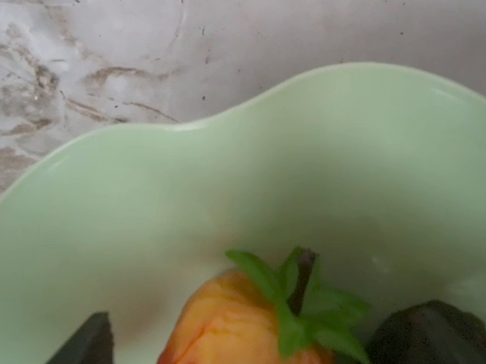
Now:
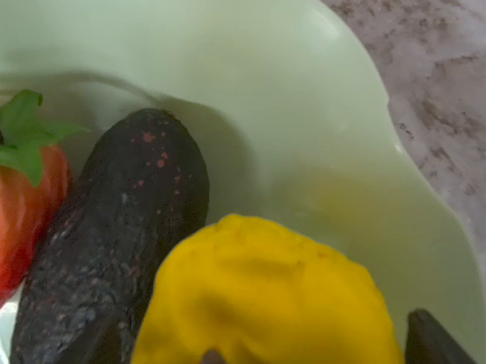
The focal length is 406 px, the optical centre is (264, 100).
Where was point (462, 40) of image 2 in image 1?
out of view
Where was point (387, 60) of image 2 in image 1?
out of view
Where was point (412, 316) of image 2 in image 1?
moved
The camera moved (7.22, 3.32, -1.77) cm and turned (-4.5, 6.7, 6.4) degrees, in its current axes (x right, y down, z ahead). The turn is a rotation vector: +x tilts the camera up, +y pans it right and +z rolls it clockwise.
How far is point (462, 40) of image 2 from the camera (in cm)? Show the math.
Same point in image 1: out of view, so can't triangulate
Depth ≈ 17.0 cm
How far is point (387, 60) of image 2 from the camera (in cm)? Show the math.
Same point in image 1: out of view, so can't triangulate
Depth ≈ 16.9 cm
